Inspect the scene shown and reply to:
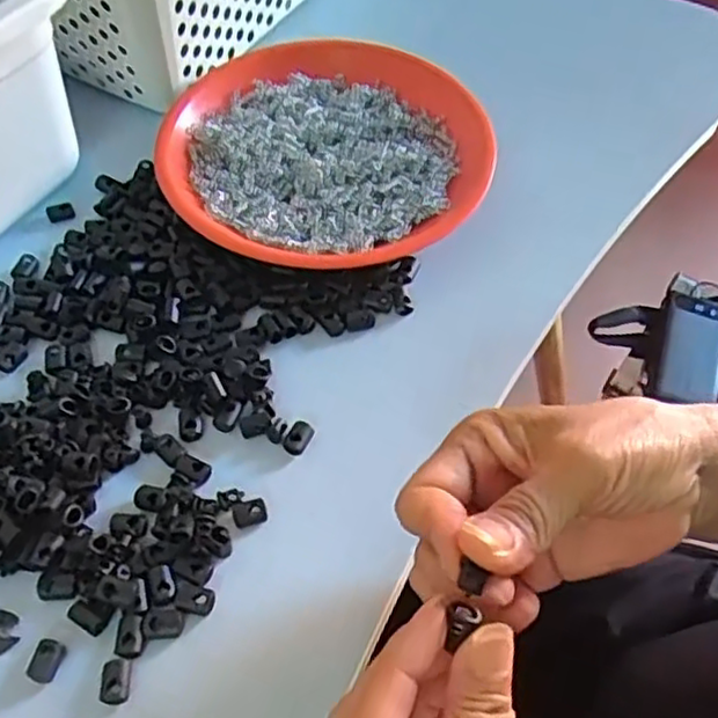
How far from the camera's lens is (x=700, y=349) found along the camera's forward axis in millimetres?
820

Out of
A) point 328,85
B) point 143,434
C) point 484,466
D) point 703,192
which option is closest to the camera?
point 484,466

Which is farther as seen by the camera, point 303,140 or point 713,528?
point 303,140

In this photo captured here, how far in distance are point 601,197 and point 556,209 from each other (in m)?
0.048

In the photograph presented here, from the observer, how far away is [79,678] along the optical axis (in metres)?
0.294

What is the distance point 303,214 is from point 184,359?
11.2 cm

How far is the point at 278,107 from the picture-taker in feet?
1.560

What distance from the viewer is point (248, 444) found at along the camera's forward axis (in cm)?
35.9

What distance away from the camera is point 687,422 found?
28.2 centimetres

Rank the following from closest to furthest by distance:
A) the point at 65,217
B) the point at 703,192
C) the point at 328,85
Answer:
1. the point at 65,217
2. the point at 328,85
3. the point at 703,192

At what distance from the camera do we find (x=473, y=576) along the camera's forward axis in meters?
0.240

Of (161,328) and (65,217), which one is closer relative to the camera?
(161,328)

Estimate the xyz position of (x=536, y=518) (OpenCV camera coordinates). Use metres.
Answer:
(0.058, 0.052, 0.247)

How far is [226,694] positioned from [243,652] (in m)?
0.017

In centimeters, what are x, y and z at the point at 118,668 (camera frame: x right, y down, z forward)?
(-9.3, 12.0, 29.4)

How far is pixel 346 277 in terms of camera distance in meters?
0.408

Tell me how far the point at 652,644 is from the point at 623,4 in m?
0.467

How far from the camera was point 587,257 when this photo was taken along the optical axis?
86.4cm

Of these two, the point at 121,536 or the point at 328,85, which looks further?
the point at 328,85

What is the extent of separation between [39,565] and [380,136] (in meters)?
0.307

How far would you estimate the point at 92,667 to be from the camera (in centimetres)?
29.5

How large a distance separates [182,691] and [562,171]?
64.6cm

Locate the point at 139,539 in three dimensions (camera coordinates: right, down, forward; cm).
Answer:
(-9.5, 7.8, 32.6)
